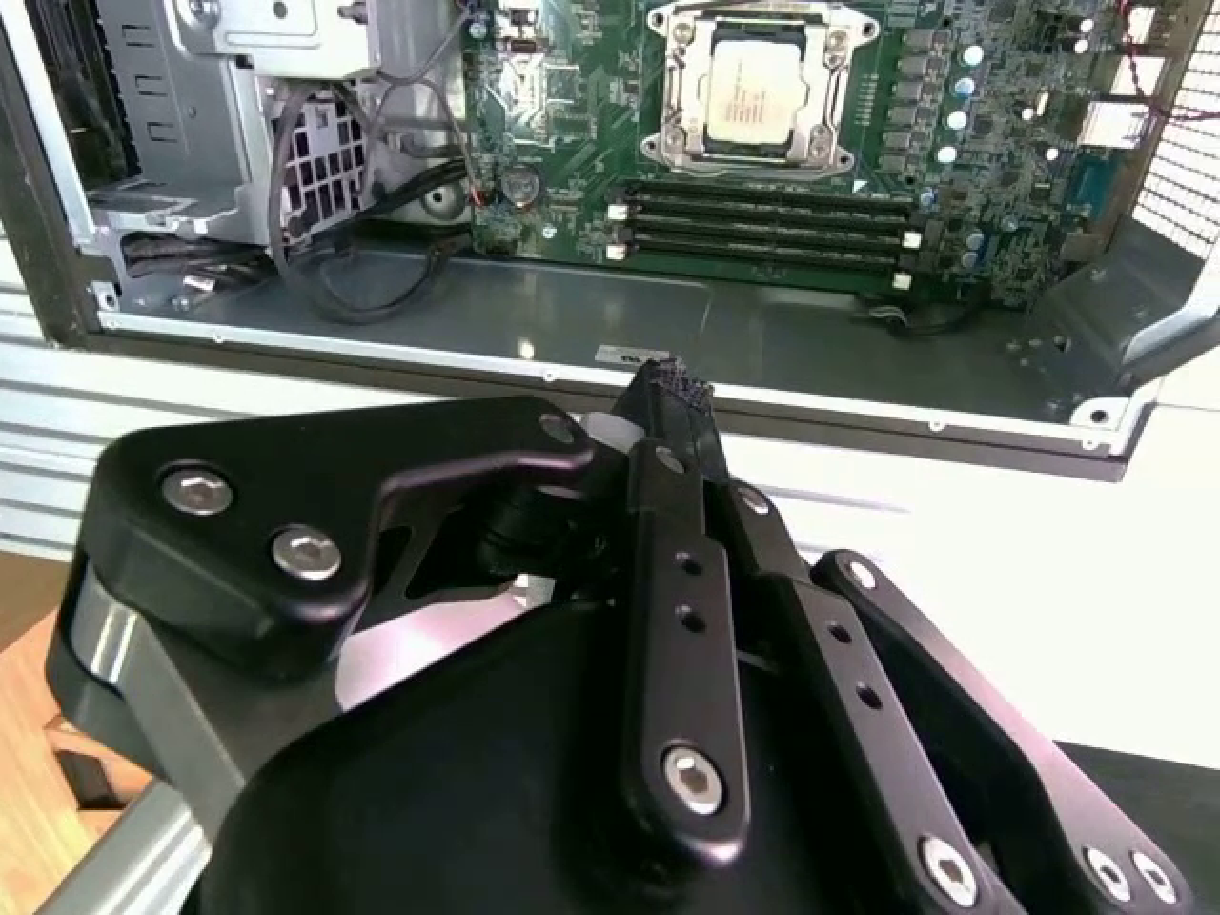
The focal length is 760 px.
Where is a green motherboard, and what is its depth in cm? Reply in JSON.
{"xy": [988, 124], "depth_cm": 33.8}
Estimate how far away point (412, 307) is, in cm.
35.0
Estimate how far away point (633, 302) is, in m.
0.373
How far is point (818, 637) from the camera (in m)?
0.091
